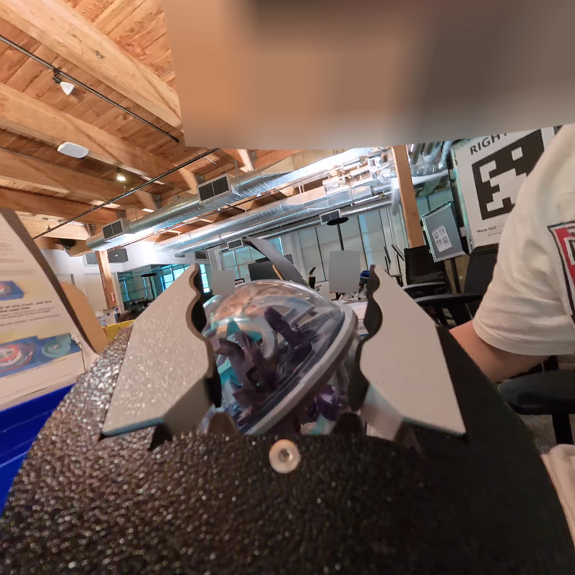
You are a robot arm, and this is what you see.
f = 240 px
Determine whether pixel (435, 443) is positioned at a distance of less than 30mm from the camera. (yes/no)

no

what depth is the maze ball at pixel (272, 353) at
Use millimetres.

It's about 154mm away.

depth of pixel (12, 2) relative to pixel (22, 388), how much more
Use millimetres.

Approximately 1284mm.

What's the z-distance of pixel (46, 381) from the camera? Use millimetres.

It's about 369mm away.

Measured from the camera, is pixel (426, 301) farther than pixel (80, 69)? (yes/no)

no

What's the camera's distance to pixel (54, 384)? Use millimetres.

Pixel (54, 384) sits about 371mm away.

